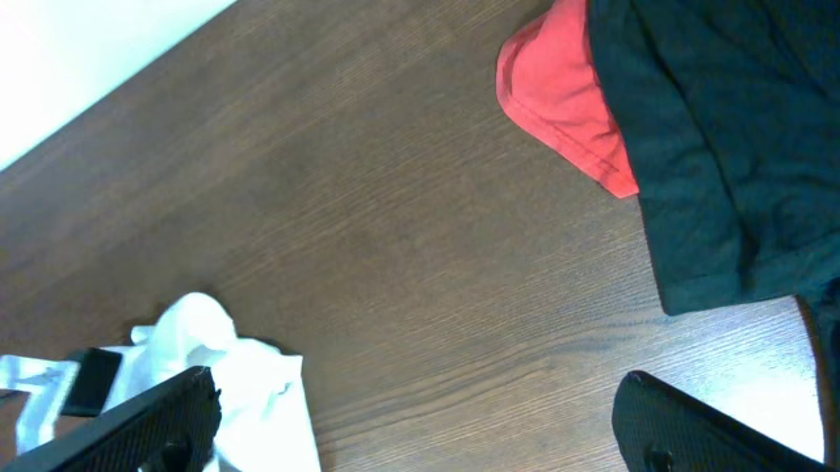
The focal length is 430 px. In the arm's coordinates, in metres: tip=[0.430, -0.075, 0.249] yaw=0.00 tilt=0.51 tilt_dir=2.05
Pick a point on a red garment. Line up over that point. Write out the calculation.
Red garment: pixel (565, 97)
Going straight down, the gripper lands at: (496, 284)
Error right in the image ≈ 0.052 m
Error up in the image ≈ 0.146 m
Image right, in the arm's axes = (cos(yaw), sin(yaw)) = (cos(0.00), sin(0.00)) = (1.000, 0.000)
Image up, in the arm's axes = (-sin(yaw), cos(yaw)) = (0.000, 1.000)
Move = error right × image right + error up × image up = 0.052 × (1.000, 0.000) + 0.146 × (0.000, 1.000) = (0.052, 0.146) m
Target = tip + move = (0.430, -0.075) + (0.052, 0.146) = (0.482, 0.071) m
Distance to move = √(0.052² + 0.146²) = 0.155 m
Lined up before moving (within 0.02 m)? 0.155 ≥ 0.02, so no
